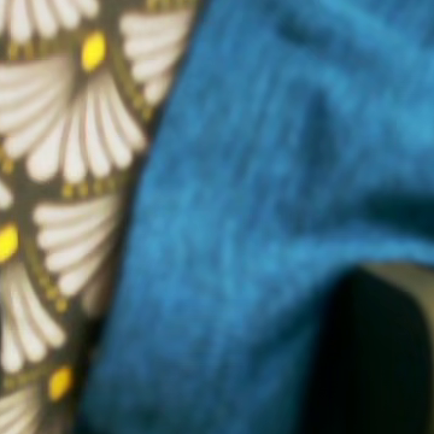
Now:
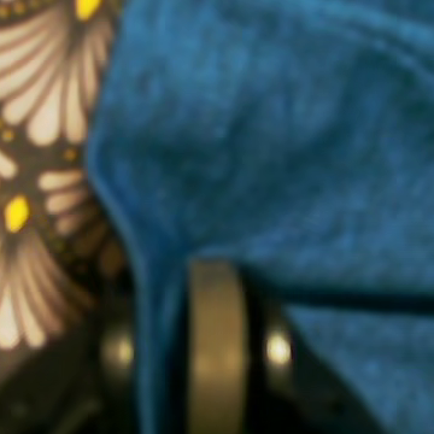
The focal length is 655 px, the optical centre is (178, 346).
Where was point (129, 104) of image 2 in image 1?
moved
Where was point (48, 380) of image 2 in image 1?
on the gripper
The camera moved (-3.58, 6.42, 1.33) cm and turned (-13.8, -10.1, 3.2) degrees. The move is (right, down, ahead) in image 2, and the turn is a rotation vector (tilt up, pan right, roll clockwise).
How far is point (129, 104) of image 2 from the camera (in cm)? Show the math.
Same point in image 1: it moved, so can't triangulate
Depth: about 10.7 cm
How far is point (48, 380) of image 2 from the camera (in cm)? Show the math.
Same point in image 1: it moves with the camera, so can't triangulate
Depth: about 9.1 cm
